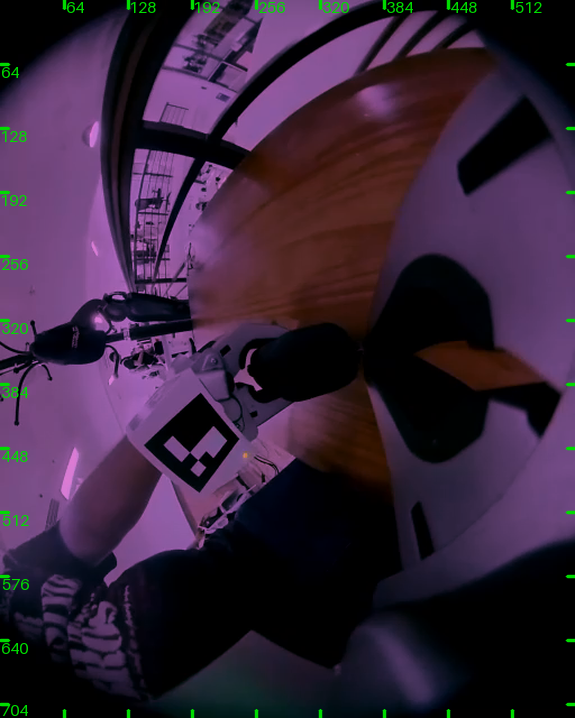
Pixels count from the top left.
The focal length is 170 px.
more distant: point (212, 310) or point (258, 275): point (212, 310)
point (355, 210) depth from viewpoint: 139 millimeters
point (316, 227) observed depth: 177 millimeters
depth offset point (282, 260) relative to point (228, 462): 111 millimeters
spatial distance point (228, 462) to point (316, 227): 262 millimeters
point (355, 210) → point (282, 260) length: 120 millimeters
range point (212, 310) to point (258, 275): 231 millimeters
